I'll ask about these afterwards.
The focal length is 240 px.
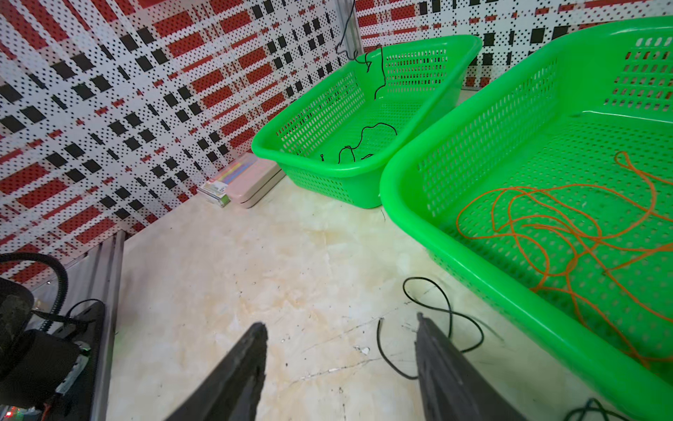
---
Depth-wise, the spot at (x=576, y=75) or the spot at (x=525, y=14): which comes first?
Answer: the spot at (x=576, y=75)
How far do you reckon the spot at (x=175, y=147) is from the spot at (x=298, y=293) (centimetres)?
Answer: roughly 47.0 cm
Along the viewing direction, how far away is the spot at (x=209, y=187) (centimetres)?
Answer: roughly 49.5 cm
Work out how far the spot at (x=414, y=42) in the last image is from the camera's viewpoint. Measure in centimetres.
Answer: roughly 47.0 cm
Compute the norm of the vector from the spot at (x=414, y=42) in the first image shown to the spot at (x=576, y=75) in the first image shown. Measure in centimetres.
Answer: roughly 27.1 cm
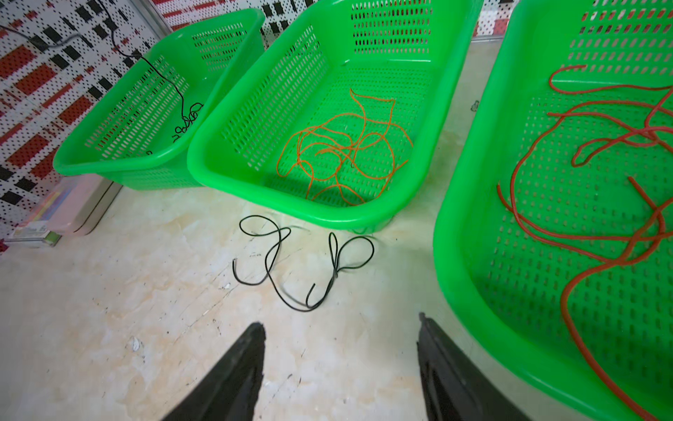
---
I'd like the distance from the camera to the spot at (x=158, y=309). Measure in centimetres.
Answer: roughly 28.8 cm
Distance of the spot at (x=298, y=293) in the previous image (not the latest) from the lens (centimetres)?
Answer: roughly 27.7 cm
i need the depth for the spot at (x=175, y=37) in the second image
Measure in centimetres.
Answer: roughly 50.9 cm
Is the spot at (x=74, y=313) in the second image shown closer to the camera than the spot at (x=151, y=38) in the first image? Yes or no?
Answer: yes
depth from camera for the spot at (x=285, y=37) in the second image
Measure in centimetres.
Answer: roughly 36.3 cm
